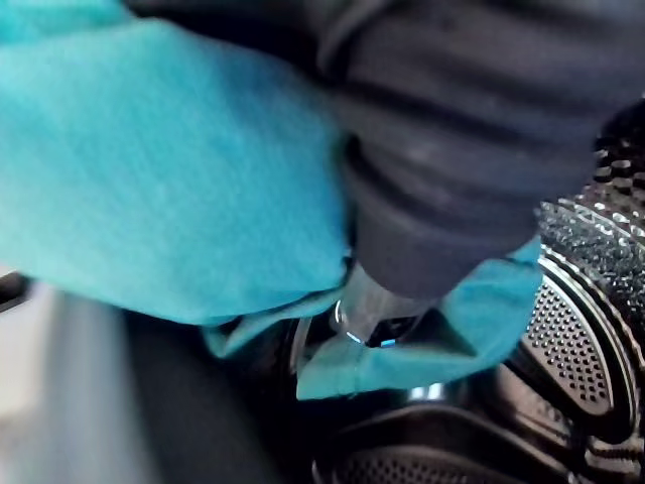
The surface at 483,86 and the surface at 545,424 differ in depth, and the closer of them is the surface at 483,86.
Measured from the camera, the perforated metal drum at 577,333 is 46.6 centimeters away.
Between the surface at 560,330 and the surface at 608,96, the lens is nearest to the surface at 608,96.
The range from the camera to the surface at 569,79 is 10.3 centimeters.
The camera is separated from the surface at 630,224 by 36.6 centimeters.
